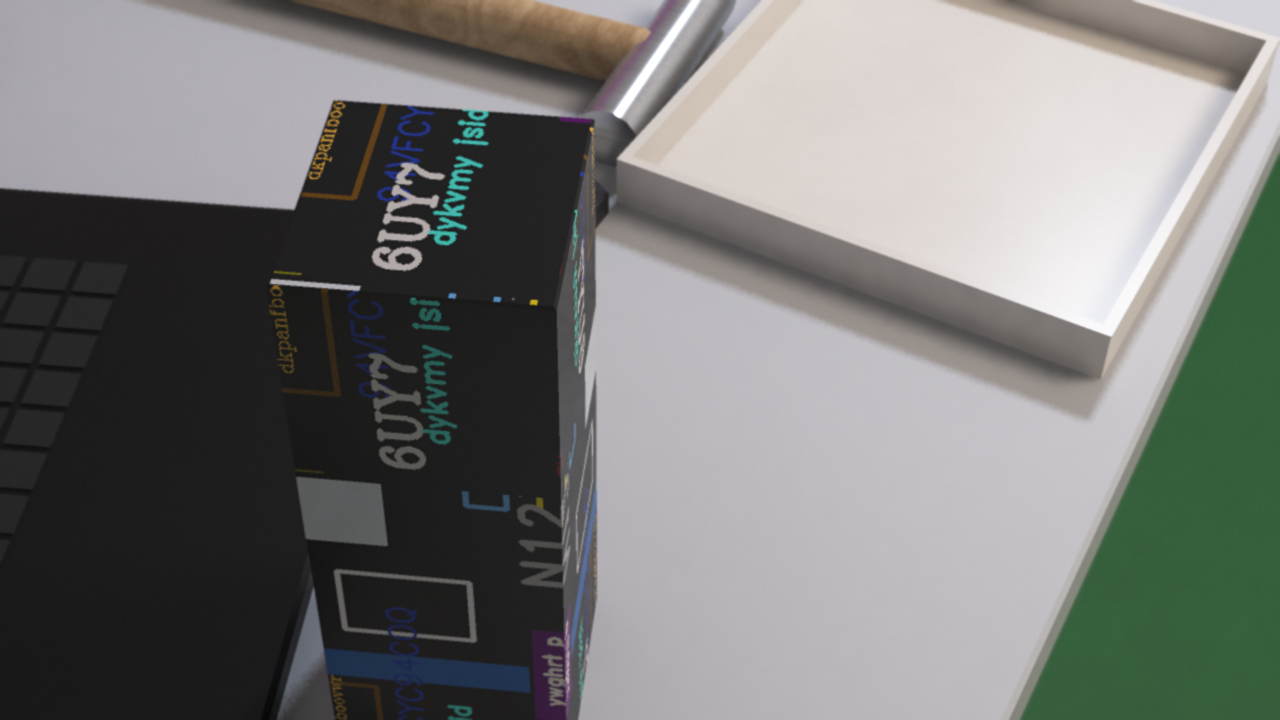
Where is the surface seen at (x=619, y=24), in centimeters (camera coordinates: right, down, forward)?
(-0.8, -13.8, 82.2)

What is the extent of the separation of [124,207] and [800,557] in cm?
29.4

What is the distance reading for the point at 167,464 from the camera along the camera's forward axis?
26.02 inches

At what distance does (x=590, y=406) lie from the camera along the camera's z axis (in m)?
0.56

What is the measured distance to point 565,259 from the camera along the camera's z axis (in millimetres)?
466

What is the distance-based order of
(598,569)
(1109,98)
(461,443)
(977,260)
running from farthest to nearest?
(1109,98) → (977,260) → (598,569) → (461,443)

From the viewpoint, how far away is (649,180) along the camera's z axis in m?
0.76

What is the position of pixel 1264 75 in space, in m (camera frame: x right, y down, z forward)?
(0.257, -0.117, 0.824)

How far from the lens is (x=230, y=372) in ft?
2.27

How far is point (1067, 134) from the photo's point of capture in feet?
2.65

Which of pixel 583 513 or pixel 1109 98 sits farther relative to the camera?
pixel 1109 98

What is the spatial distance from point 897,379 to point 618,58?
19.5 centimetres

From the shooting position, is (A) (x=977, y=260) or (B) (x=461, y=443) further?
(A) (x=977, y=260)

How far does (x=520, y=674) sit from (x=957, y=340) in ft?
0.81

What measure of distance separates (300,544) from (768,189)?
24.8 cm

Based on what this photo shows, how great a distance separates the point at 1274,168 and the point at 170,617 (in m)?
1.80

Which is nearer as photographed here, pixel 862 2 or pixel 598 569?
pixel 598 569

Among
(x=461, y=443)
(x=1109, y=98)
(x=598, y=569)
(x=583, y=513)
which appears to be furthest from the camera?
(x=1109, y=98)

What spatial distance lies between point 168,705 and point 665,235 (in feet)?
0.90

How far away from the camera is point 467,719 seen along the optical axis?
0.57 metres

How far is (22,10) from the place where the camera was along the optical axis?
2.848 ft

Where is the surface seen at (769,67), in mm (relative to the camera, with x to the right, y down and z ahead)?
(54, -123, 839)

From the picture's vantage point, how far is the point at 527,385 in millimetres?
471
